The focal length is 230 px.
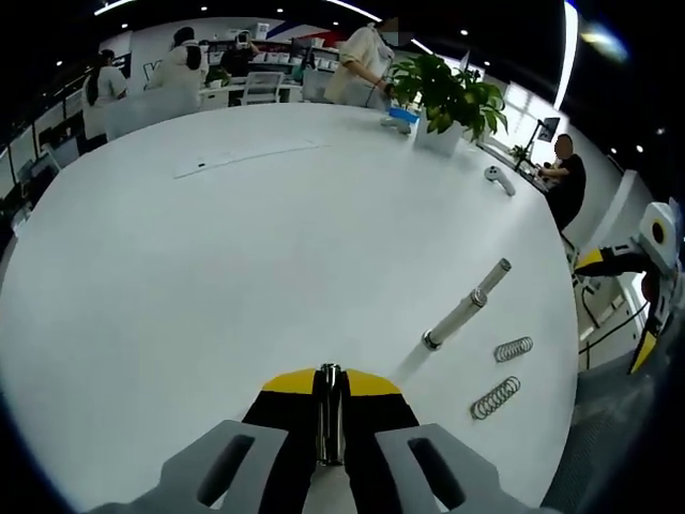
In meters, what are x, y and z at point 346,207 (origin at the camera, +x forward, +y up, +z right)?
(0.253, 0.068, 0.010)

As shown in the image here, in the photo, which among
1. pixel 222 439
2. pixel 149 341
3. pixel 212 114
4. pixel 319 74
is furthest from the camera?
pixel 319 74

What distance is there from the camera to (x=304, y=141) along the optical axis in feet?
1.31

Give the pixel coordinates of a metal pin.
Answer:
(330, 424)

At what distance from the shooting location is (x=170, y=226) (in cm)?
18.0

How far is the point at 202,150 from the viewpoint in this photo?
315mm

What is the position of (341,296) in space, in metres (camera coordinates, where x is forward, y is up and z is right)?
(0.168, -0.022, 0.004)

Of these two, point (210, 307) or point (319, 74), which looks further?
point (319, 74)

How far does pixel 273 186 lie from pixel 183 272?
0.15 m

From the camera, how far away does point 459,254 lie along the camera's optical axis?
0.782 ft

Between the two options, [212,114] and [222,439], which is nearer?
[222,439]

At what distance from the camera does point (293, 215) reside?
223mm

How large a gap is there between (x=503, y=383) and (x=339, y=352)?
0.13 m

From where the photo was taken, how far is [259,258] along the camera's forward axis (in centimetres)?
17.6

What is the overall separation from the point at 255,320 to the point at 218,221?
11.7 centimetres

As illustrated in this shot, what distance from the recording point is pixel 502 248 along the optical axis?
0.28 meters

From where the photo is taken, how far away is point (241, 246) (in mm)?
181

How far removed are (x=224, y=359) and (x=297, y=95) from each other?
3.18 metres
